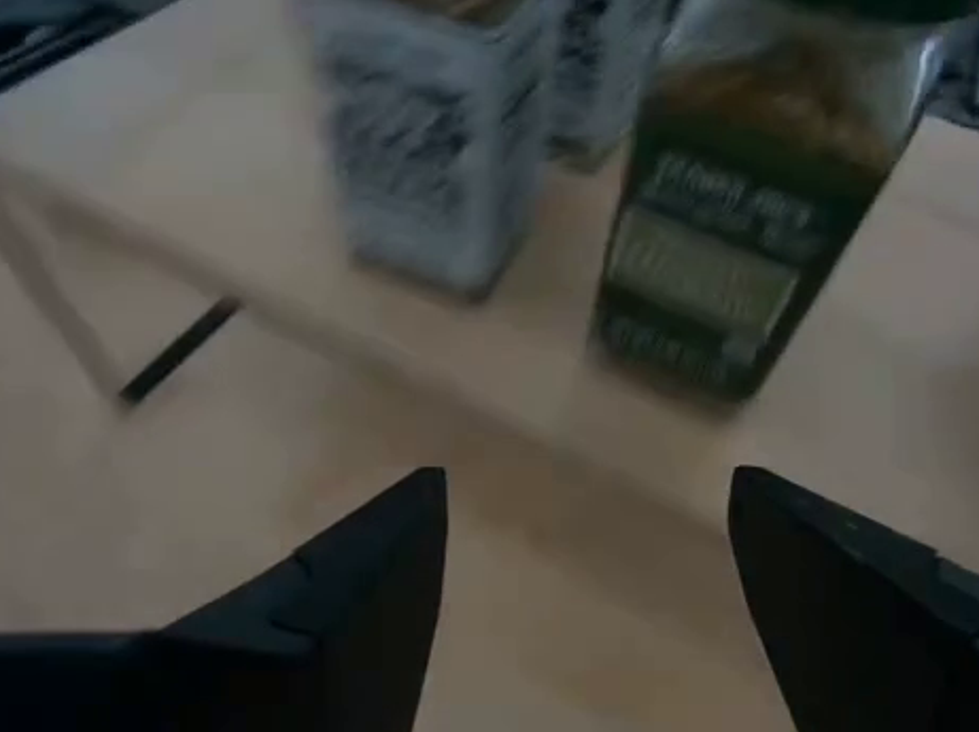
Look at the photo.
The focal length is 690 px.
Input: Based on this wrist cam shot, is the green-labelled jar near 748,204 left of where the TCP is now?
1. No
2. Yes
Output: 1
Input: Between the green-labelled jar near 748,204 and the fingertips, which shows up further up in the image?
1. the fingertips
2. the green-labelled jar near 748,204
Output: 2
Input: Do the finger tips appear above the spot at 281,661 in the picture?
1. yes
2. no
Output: 1
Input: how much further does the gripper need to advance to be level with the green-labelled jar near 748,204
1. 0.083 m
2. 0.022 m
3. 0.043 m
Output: 2
